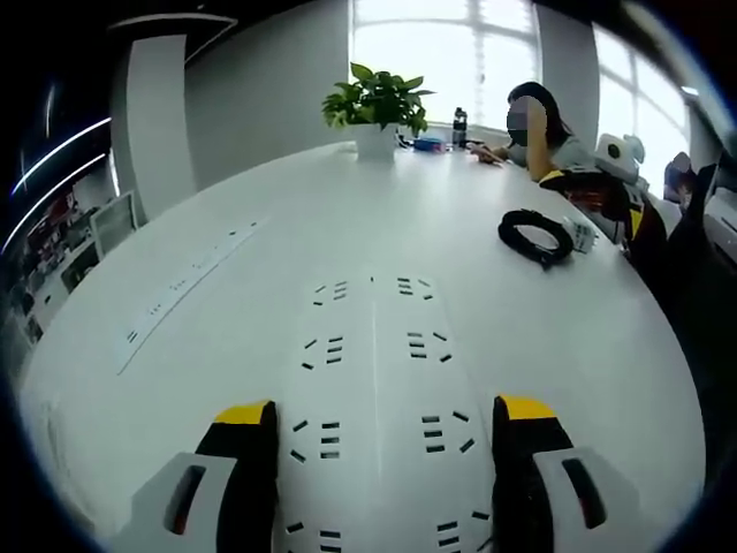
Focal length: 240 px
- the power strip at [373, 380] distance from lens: 9.3 cm.
